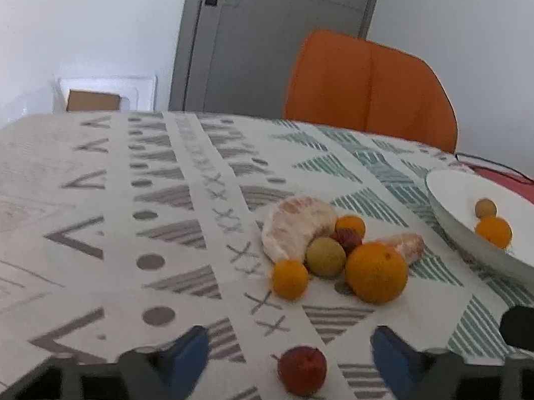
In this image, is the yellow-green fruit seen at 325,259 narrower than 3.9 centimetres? Yes
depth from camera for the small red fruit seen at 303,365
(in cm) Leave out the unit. 17.3
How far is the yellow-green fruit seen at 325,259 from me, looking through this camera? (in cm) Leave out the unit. 25.0
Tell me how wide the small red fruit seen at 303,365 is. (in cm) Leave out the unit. 2.4
